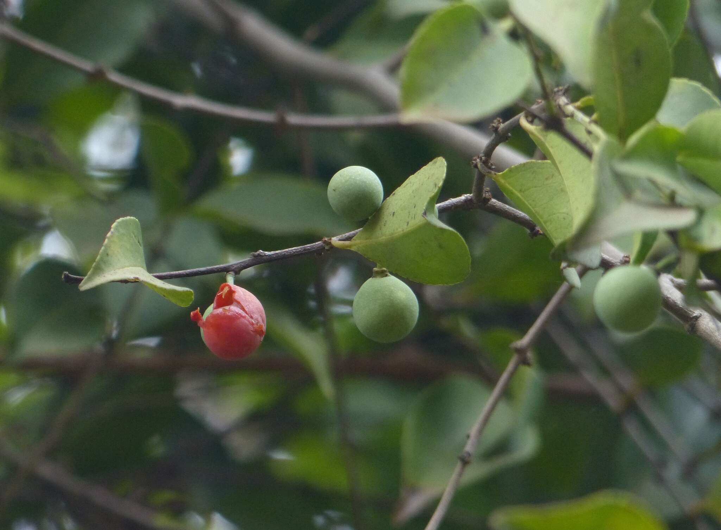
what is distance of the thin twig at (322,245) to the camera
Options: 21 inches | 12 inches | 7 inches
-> 7 inches
